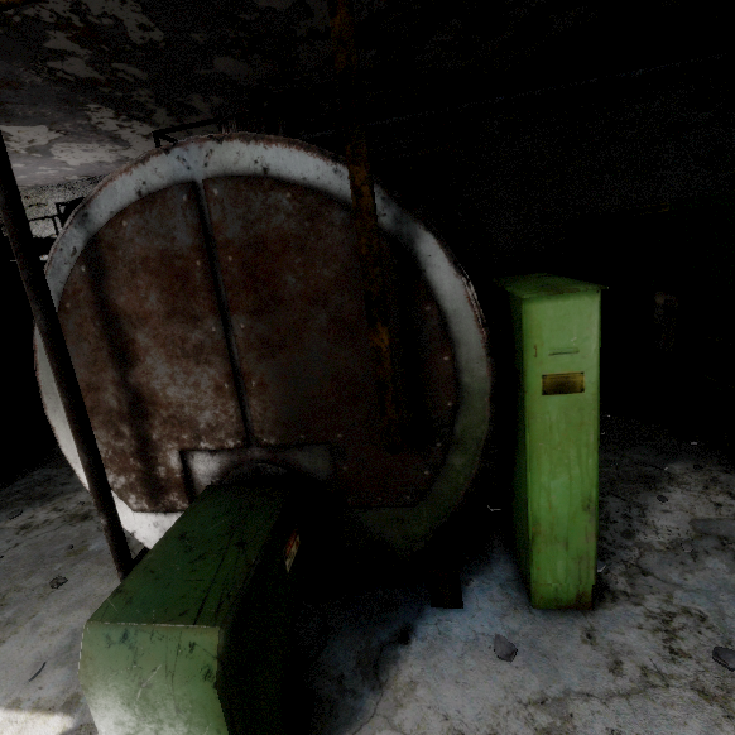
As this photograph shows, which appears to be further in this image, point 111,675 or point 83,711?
point 83,711

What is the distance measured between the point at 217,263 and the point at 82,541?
13.6 ft

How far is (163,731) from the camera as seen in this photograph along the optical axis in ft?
6.28

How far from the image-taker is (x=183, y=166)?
2.62m

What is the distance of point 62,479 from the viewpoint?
641cm

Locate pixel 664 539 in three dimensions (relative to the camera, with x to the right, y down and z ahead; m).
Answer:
(2.69, 1.55, 3.81)

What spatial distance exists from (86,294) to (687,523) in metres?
5.60

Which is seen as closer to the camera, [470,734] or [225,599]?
[225,599]

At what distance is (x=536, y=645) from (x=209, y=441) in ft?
9.27

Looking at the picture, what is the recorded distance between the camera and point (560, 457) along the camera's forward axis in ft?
9.52

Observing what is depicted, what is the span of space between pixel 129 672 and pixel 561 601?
2953 mm

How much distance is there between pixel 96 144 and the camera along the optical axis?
11.2 m

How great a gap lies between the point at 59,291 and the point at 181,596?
2433mm

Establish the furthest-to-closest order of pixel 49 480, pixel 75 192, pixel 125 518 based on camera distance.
pixel 75 192, pixel 49 480, pixel 125 518

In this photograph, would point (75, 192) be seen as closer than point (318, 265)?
No

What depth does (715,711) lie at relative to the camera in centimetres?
251

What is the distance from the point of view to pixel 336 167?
8.23 feet

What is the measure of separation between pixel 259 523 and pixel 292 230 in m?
1.88

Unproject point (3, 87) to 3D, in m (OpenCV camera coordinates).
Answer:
(-7.13, -5.48, 7.49)

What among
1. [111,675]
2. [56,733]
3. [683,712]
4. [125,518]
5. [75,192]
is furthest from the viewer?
[75,192]

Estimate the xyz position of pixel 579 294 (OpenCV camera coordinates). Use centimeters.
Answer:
(133, -46, 257)

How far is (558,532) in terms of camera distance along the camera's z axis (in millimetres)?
3067

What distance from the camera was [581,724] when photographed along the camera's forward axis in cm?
251
